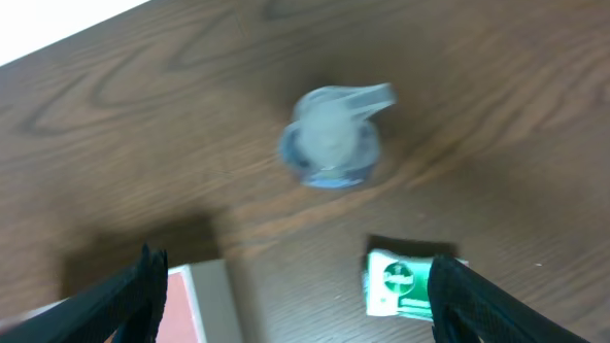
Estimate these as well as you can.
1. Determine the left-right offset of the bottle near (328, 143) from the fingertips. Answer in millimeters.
I'd say 20 millimeters to the right.
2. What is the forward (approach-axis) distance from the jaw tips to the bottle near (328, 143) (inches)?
The bottle near (328, 143): 5.2 inches.
